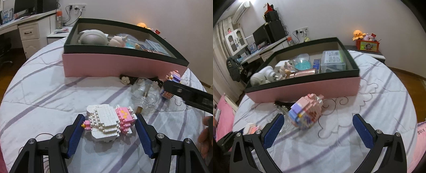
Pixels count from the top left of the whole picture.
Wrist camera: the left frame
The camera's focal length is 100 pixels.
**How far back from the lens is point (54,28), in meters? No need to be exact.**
It's about 1.05m away.

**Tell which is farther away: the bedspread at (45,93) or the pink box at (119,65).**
The pink box sits farther back.

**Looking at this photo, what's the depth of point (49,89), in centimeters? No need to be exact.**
It's roughly 14cm from the lens.

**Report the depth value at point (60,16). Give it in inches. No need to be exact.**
Its depth is about 39in.

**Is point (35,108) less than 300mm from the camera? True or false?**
true

